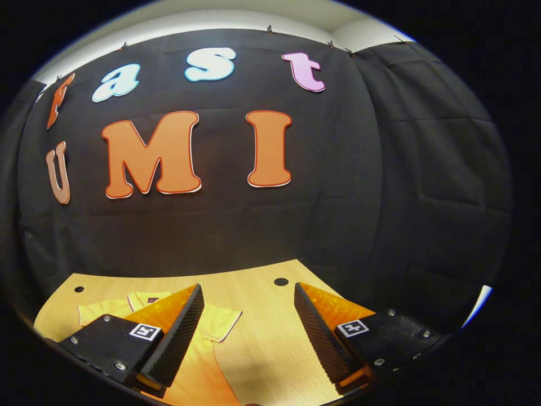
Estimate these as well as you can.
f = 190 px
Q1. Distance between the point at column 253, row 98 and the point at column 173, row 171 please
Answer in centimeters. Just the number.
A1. 39.0

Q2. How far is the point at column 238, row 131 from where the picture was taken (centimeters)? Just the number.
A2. 54.0

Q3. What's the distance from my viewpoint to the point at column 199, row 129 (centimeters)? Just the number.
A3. 49.8

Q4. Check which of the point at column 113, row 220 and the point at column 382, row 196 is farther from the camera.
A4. point at column 382, row 196

